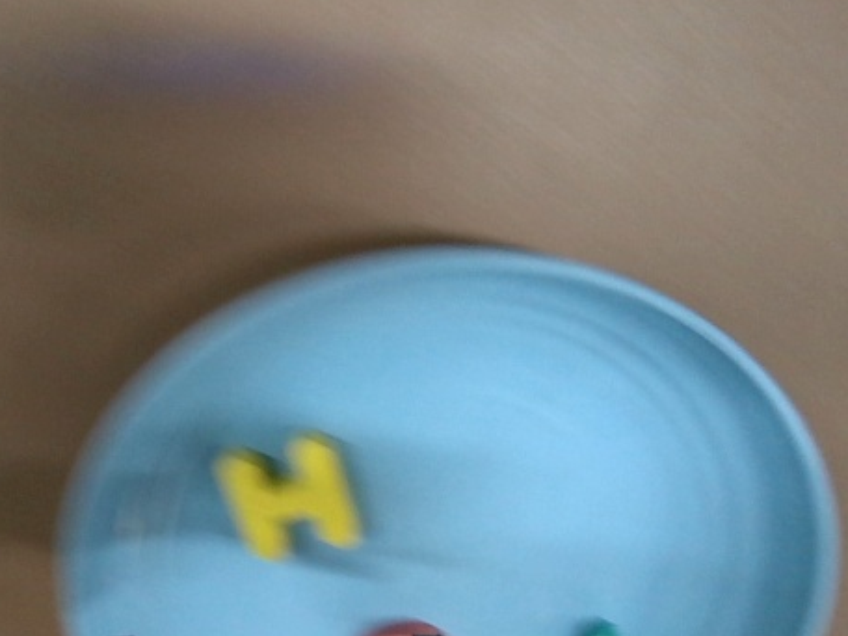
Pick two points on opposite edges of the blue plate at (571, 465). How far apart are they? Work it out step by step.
Actual span ≈ 19.0 cm
Edges: (63, 613), (819, 457)
Apparent span = sqrt((819 - 63)^2 + (613 - 457)^2) = 772 px
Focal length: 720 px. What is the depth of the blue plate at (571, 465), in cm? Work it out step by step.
Distance from the camera = focal length * actual span / apparent span = 720 * 19.0 / 772 = 17.7 cm
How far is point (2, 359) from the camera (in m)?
0.188
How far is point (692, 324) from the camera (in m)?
0.155
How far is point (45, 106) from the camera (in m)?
0.163
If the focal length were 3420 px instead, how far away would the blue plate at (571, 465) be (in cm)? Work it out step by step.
Distance from the camera = focal length * actual span / apparent span = 3420 * 19.0 / 772 = 84.2 cm
